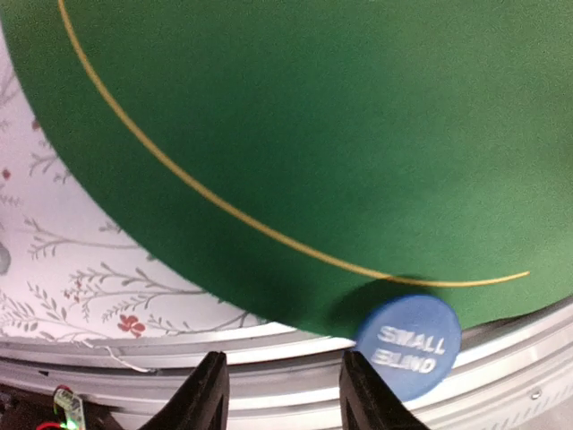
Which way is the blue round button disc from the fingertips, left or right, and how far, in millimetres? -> right: 47 millimetres
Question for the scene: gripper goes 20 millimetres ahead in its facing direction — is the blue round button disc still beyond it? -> no
